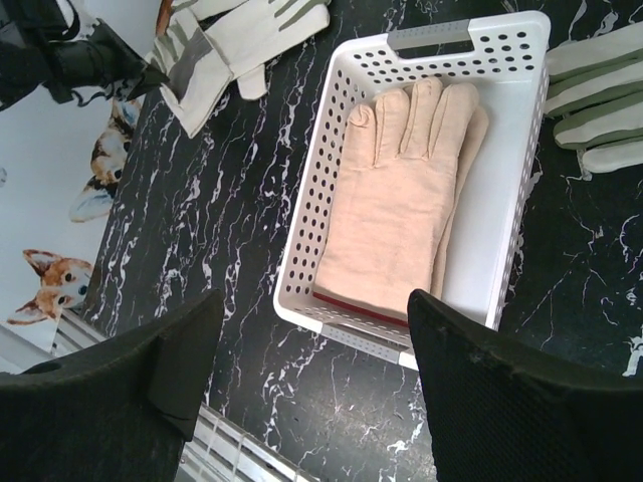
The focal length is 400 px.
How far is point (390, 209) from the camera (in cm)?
39.9
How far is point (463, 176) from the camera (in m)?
0.372
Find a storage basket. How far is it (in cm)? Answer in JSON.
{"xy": [505, 65], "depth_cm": 36.4}
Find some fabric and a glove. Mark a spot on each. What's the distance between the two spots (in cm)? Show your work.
Fabric: pixel (478, 125), depth ~ 37.4 cm
Glove: pixel (396, 180), depth ~ 39.8 cm
Gap in the image plane ~ 8.9 cm
Depth gap = 39.8 - 37.4 = 2.4 cm
Total distance = sqrt(gap in the image plane**2 + depth gap**2) = sqrt(8.9**2 + 2.4**2) = 9.2 cm
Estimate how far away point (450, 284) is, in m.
0.387
